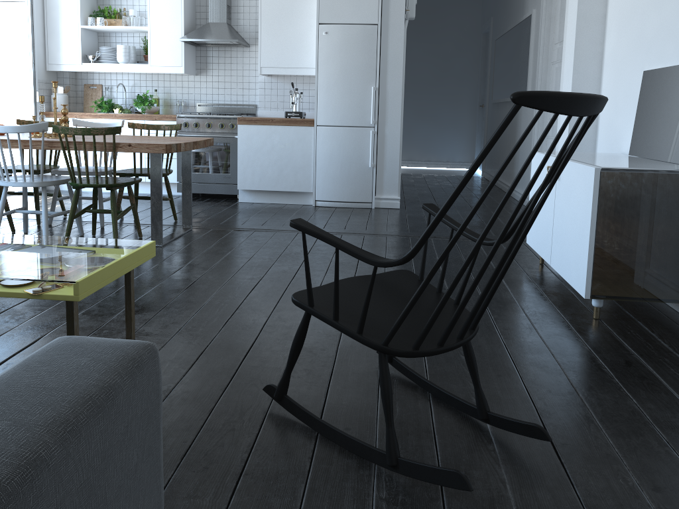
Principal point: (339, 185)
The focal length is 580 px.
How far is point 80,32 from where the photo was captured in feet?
21.0

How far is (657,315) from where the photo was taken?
9.38 feet

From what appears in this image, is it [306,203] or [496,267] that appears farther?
[306,203]

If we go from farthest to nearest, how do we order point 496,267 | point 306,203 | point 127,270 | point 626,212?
point 626,212
point 306,203
point 127,270
point 496,267

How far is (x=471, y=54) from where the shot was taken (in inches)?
407

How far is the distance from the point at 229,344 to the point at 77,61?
16.9 ft

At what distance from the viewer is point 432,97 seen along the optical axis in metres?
10.5

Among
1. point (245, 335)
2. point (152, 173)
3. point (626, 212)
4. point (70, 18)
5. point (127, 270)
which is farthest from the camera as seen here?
point (626, 212)

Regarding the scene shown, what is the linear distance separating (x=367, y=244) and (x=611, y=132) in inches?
72.4

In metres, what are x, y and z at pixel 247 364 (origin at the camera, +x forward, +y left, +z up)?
(2.19, 0.34, -0.67)

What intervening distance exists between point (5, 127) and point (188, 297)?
183 cm

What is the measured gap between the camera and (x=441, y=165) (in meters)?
10.6

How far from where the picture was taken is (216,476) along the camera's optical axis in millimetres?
1515

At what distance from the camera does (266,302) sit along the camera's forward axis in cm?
290

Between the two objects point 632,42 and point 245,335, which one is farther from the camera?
point 632,42

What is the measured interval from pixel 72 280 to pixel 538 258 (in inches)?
207

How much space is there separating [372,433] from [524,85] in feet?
18.2

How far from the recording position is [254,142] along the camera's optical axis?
19.4 feet

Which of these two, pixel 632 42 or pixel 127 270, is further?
pixel 632 42

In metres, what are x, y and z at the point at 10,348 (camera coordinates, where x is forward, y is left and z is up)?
(2.28, 1.29, -0.64)

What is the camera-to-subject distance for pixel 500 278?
1608 mm

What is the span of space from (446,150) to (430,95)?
1.05 m

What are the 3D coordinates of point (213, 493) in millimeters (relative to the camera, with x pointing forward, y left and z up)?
(1450, 312, -766)
